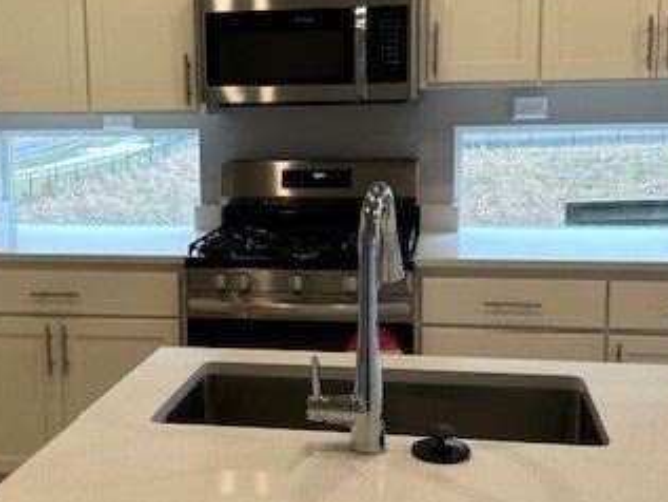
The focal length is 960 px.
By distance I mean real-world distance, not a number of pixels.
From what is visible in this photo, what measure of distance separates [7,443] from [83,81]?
1.35 meters

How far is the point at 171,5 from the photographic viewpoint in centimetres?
339

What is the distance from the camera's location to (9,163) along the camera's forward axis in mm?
3980

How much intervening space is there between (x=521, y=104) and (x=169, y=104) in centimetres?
131

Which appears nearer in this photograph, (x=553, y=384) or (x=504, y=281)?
(x=553, y=384)

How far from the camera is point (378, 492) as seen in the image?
4.28ft

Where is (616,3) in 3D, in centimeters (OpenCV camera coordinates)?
(93, -82, 326)

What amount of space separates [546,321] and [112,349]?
1.46 m

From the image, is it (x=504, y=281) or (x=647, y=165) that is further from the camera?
(x=647, y=165)

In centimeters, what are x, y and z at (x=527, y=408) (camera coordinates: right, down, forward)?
(36, 29, 183)

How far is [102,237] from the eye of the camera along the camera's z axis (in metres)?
3.64

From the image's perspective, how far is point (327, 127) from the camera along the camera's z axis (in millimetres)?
3731

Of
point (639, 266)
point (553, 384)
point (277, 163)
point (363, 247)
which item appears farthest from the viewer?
point (277, 163)

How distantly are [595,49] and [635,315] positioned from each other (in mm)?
895

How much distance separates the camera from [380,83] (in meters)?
3.24

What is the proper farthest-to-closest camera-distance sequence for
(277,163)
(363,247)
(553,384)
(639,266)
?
(277,163), (639,266), (553,384), (363,247)

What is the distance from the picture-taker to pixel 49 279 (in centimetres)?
329

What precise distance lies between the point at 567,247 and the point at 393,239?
2.05m

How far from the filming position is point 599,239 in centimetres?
354

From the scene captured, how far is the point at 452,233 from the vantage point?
3.71 m

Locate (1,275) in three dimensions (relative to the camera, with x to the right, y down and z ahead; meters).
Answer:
(-1.17, 0.09, 3.30)

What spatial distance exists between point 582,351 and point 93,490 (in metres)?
2.17

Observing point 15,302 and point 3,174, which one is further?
point 3,174
